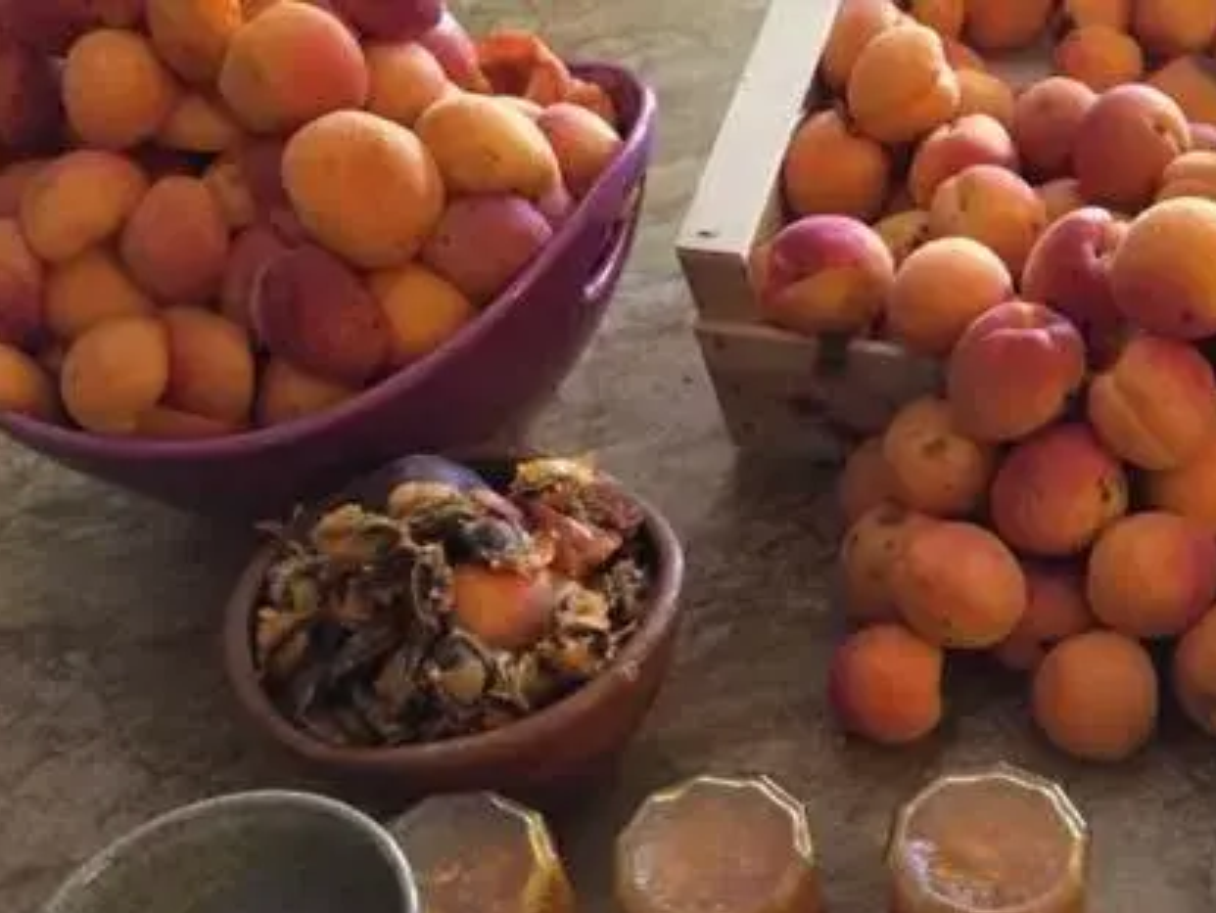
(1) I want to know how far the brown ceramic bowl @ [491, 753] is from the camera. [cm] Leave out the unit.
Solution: 74.9
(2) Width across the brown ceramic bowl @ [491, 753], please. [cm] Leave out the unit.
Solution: 11.7
